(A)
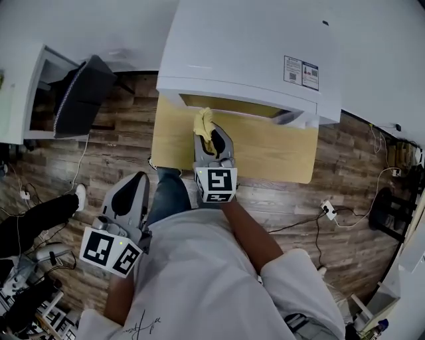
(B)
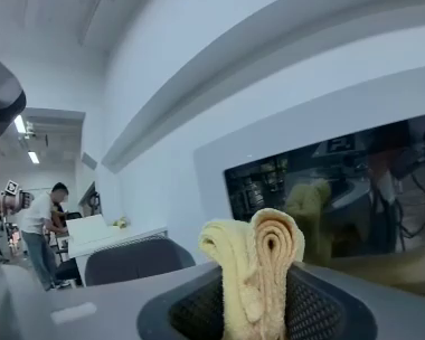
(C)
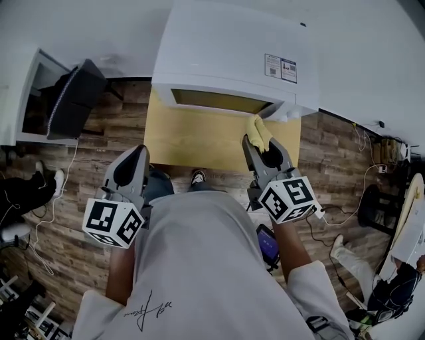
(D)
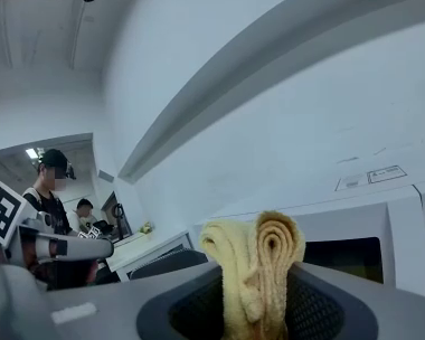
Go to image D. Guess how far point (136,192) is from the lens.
216.3 cm
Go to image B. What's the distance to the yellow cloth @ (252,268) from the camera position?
7.4 cm
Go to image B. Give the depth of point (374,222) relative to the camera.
8.6 cm
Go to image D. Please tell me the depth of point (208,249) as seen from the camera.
10.2 cm
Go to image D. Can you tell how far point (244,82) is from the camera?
69.0 cm
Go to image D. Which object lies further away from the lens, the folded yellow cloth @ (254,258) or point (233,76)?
Point (233,76)
